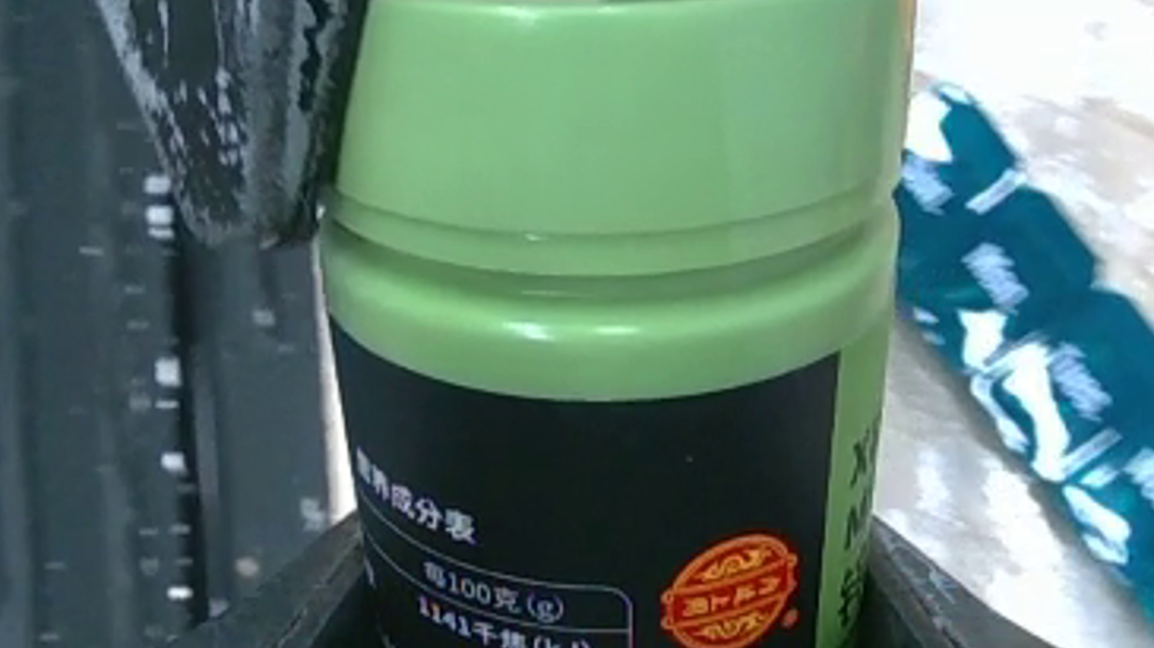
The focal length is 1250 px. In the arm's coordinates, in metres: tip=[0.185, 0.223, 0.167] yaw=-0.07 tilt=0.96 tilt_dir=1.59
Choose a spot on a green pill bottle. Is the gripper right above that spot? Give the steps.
Green pill bottle: pixel (614, 226)
Where the gripper would land: (623, 538)
Error right in the picture ≈ 0.009 m
Error up in the picture ≈ 0.024 m
Picture right, in the arm's axes = (cos(yaw), sin(yaw)) = (cos(-0.07), sin(-0.07)) = (0.998, -0.070)
Picture up, in the arm's axes = (-sin(yaw), cos(yaw)) = (0.070, 0.998)
Move = error right × picture right + error up × picture up = 0.009 × (0.998, -0.070) + 0.024 × (0.070, 0.998) = (0.011, 0.023) m
New position = tip + move = (0.185, 0.223) + (0.011, 0.023) = (0.196, 0.246) m
Distance to move = √(0.011² + 0.023²) = 0.025 m
Lined up (within 0.02 m)? 0.025 ≥ 0.02, so no
